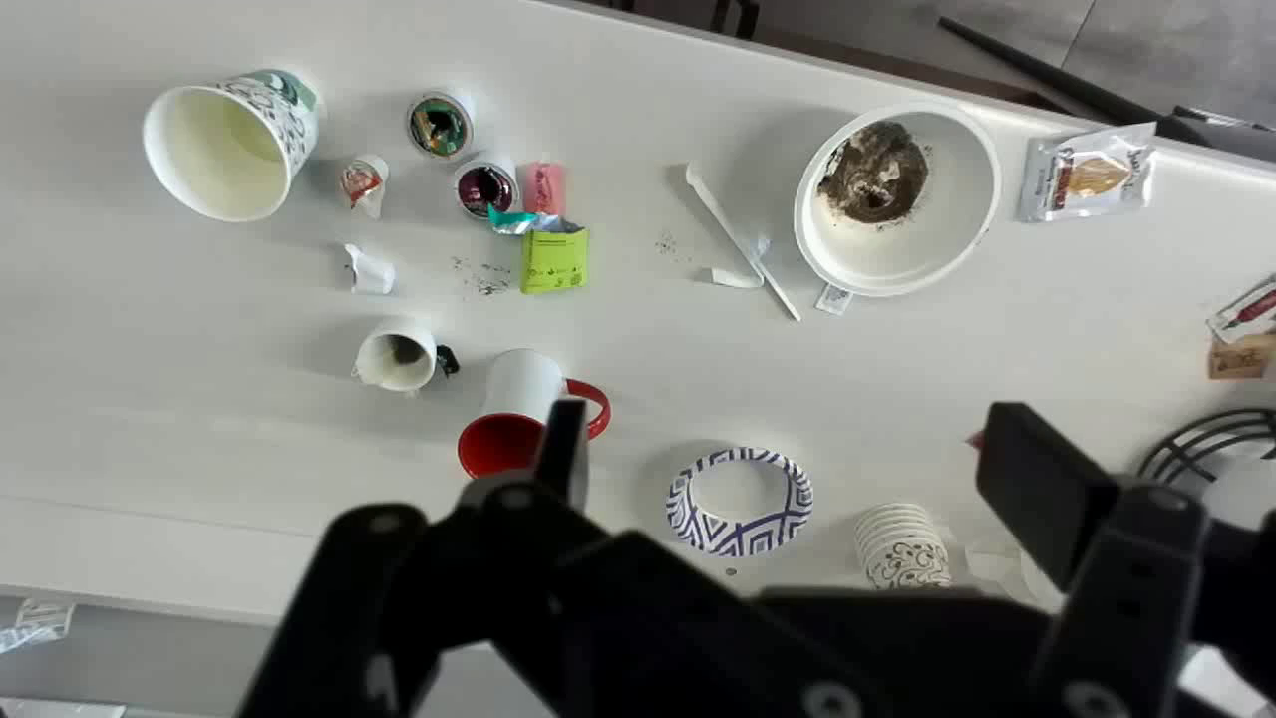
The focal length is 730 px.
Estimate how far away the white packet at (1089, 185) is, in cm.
61.3
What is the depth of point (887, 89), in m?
0.557
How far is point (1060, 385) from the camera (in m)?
0.709
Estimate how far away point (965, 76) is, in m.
1.312
